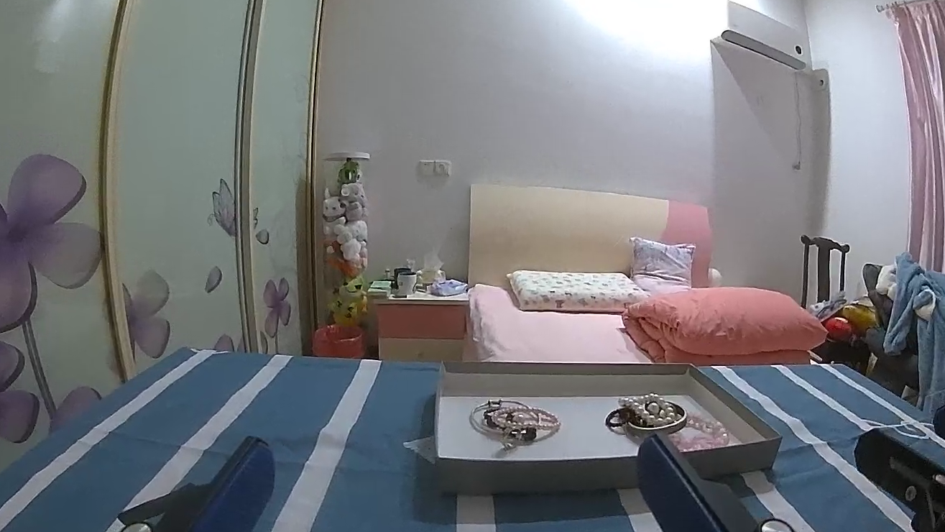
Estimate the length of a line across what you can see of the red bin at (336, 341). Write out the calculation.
Actual size ≈ 25.3 cm
Opposite edges: (313, 339), (364, 342)
Apparent size = √((364 − 313)² + (342 − 339)²) = 51 px
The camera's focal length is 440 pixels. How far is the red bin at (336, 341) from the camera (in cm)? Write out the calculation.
Depth = focal length × actual size ÷ apparent size = 440 × 25.3 ÷ 51 = 218.3 cm
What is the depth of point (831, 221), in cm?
223.3
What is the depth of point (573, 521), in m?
0.288
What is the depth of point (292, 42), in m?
1.698
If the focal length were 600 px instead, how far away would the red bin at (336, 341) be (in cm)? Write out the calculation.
Depth = focal length × actual size ÷ apparent size = 600 × 25.3 ÷ 51 = 297.6 cm
